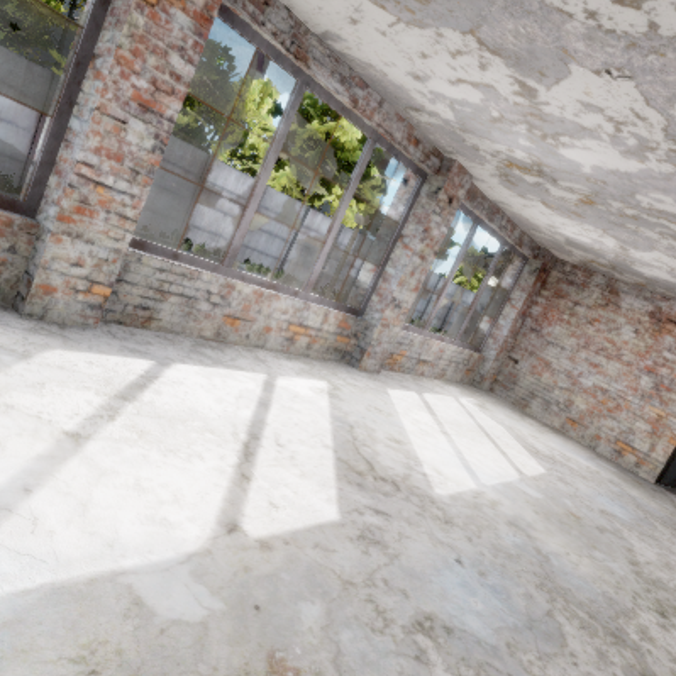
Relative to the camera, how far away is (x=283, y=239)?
25.9 meters

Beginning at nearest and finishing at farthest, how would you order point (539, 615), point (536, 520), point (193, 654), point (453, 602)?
1. point (193, 654)
2. point (453, 602)
3. point (539, 615)
4. point (536, 520)

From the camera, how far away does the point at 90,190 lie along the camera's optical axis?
4216 millimetres

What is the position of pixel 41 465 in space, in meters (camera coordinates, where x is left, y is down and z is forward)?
(1.38, 0.60, 2.60)

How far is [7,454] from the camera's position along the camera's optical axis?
256 cm

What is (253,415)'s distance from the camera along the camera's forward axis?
434 cm

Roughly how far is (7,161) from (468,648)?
19166mm

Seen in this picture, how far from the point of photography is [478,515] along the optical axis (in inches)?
171

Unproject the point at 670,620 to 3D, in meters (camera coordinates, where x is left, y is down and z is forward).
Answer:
(-2.53, 2.15, 3.96)

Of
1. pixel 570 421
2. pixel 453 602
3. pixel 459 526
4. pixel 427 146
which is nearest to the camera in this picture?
pixel 453 602

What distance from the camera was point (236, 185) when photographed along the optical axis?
2267 centimetres

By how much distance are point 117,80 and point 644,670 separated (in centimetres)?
521

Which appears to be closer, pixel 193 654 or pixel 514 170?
pixel 193 654

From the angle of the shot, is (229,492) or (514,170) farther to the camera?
(514,170)

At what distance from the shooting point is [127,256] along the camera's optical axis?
486cm

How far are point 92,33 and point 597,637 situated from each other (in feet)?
17.6

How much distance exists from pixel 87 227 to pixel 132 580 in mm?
3044

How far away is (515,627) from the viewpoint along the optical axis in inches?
117

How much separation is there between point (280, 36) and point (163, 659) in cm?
494

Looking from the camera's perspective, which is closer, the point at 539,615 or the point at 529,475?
the point at 539,615

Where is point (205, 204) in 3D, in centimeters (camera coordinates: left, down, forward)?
(525, -534, 2216)

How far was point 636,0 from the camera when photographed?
2655 millimetres

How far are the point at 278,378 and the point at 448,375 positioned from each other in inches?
219
